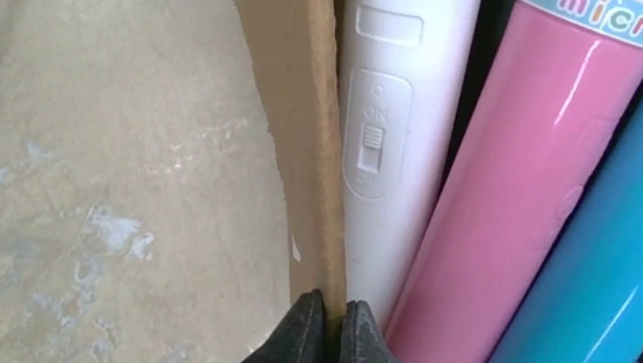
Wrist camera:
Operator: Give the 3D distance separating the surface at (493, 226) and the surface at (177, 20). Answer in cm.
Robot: 19.2cm
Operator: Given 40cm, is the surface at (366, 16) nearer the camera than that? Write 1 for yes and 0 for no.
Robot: 1
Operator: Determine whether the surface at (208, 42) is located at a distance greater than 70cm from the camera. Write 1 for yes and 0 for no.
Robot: 0
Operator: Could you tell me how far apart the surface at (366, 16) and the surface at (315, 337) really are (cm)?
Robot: approx 8.2cm
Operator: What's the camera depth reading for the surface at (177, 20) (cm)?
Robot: The camera is 27.8cm from the surface at (177, 20).
